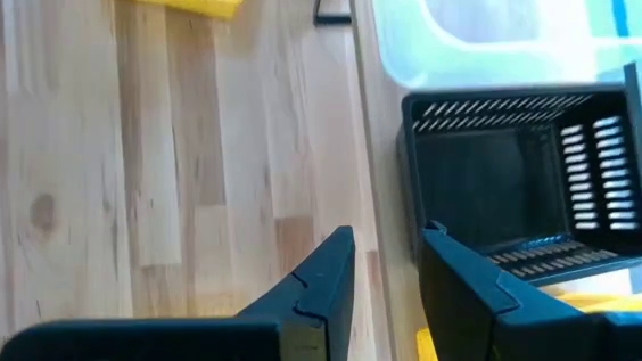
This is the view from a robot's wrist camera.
Which half of the picture (right or left) would you mask so that the black basket at 529,172 stays visible?
Options: left | right
Answer:
left
After a pan to centre the black basket at 529,172 that goes twice as far as needed, on which side of centre does the black basket at 529,172 end up, left or right?
Options: left | right
Answer:
left
